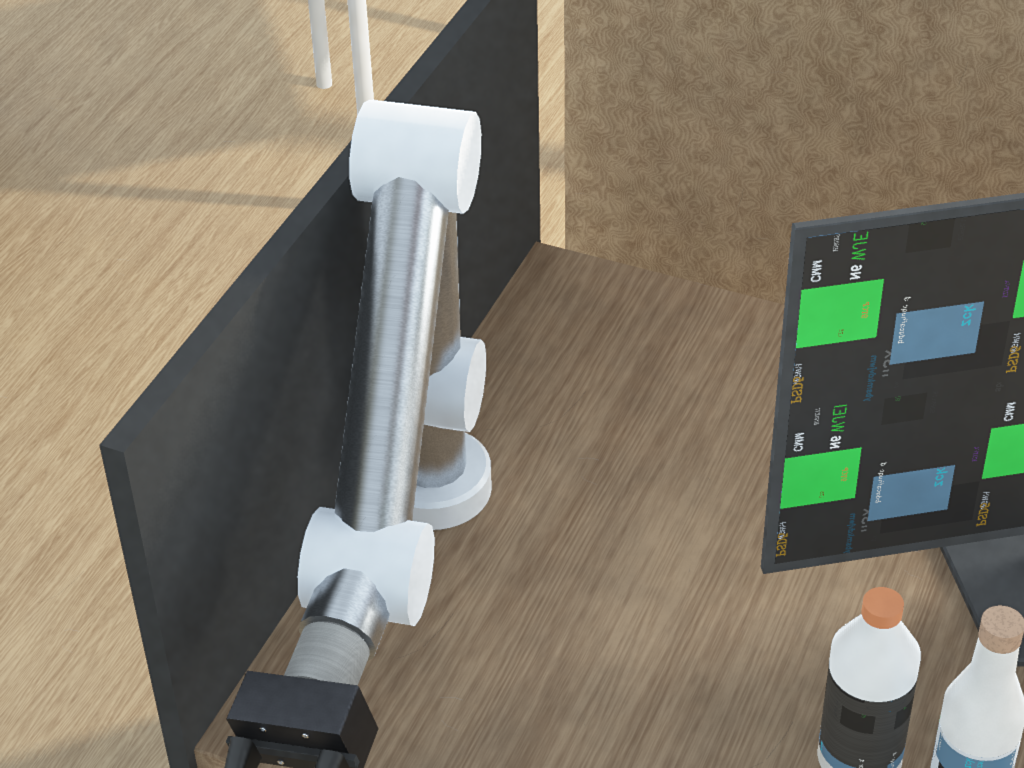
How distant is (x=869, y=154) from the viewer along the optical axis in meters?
2.05

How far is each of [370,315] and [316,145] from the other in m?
1.96

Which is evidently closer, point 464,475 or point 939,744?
point 939,744

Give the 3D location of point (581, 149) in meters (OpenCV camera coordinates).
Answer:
(0.075, -0.252, 2.195)

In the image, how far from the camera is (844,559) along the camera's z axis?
169.1 cm

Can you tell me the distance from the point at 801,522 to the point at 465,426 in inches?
11.81

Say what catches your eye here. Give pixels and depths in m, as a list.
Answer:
- bottle (869, 687): 1.528 m

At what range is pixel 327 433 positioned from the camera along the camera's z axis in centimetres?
174.4

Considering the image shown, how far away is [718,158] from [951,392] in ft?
2.00

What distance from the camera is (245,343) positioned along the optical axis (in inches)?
61.02

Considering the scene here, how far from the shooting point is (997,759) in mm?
1495

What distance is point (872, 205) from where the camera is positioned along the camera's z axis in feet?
6.84

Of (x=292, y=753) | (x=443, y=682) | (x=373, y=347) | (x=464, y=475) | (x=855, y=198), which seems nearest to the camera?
(x=292, y=753)

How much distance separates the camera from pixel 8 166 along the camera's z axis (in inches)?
136.87

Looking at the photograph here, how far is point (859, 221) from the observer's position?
4.747 feet

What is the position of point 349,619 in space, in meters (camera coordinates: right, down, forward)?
(-0.121, 0.175, 1.521)

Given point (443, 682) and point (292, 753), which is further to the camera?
point (443, 682)

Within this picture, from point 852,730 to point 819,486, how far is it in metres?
0.19
